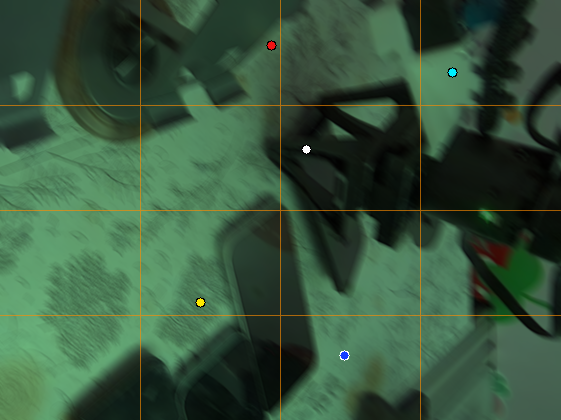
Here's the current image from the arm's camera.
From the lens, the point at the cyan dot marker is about 0.314 m away.
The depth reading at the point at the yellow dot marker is 0.346 m.
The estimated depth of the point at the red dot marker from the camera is 0.378 m.
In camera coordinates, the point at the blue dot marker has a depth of 0.504 m.
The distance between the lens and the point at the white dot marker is 0.355 m.
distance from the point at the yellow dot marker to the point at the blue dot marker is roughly 0.201 m
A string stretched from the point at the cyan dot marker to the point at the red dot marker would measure 0.127 m.
